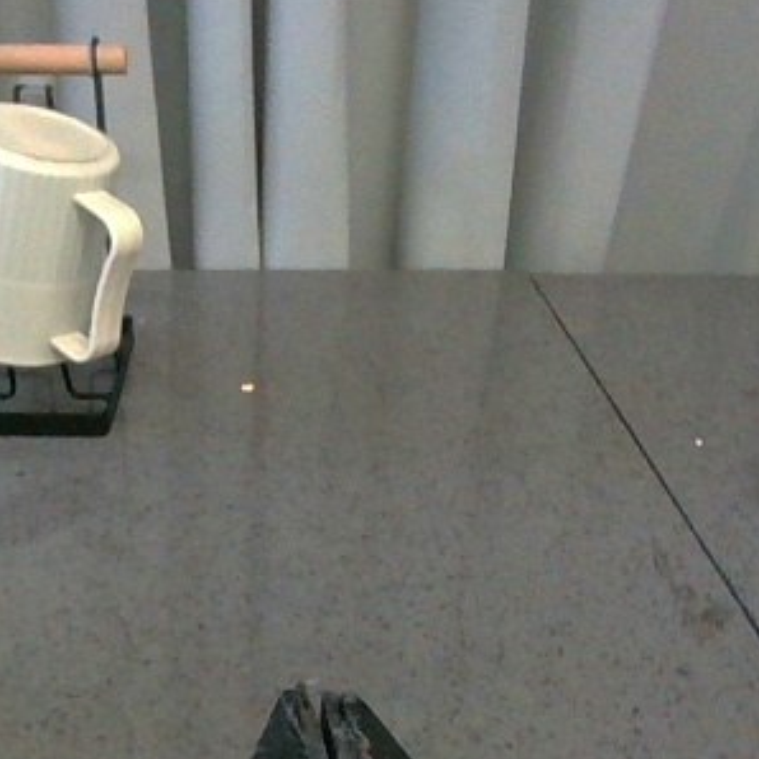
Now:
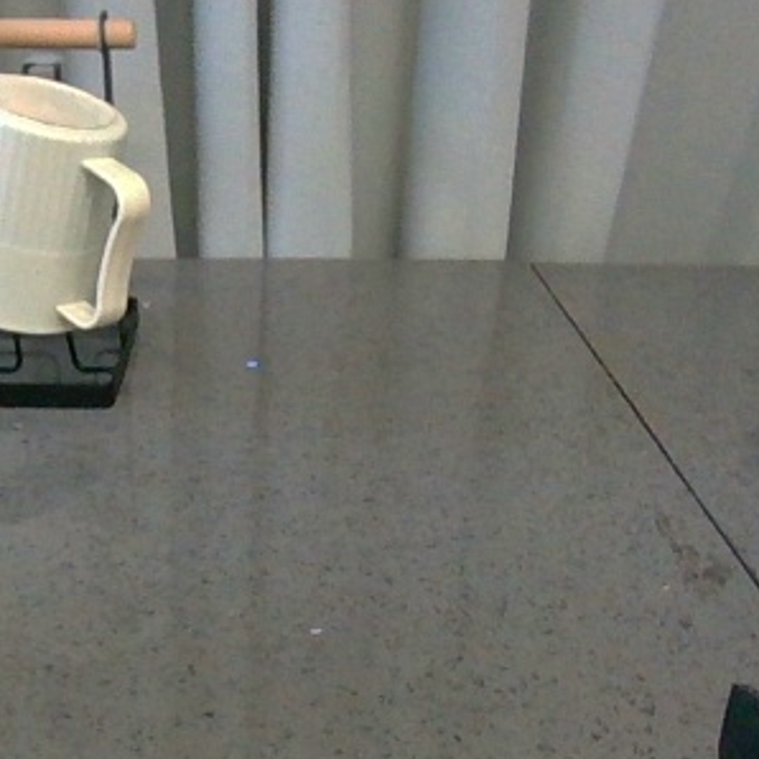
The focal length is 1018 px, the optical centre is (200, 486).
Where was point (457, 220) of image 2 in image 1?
[455, 229]
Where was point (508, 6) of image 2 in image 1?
[506, 15]
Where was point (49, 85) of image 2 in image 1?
[40, 113]
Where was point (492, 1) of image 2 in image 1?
[490, 10]
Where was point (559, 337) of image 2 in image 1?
[557, 355]
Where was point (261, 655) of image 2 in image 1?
[256, 708]
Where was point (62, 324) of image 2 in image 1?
[56, 356]
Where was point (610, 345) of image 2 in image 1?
[608, 363]
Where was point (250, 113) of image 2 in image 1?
[246, 124]
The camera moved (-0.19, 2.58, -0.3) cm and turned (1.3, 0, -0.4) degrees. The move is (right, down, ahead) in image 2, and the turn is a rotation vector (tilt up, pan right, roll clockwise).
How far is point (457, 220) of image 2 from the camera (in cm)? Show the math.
Match in image 1: (455, 229)
Lens distortion: small
Without the rotation = (455, 229) rotated by (-1.3, 0, 0.4) degrees = (455, 255)
Shift in y = 255 - 220 = 35 px
Pixels from centre = 255 - 486 = -231 px
Depth = (focal length · move down - pixels from centre · move ahead) / shift = (1018 · 2.58 - (-231) · (-0.3)) / 35 = (2626.44 - 69.3) / 35 = 2557.14 / 35 = 73.1 cm
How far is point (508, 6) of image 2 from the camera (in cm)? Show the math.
Match in image 1: (506, 15)
Lens distortion: small
Without the rotation = (506, 15) rotated by (-1.3, 0, 0.4) degrees = (506, 45)
Shift in y = 45 - 6 = 39 px
Pixels from centre = 45 - 486 = -441 px
Depth = (focal length · move down - pixels from centre · move ahead) / shift = (1018 · 2.58 - (-441) · (-0.3)) / 39 = (2626.44 - 132.3) / 39 = 2494.14 / 39 = 64.0 cm
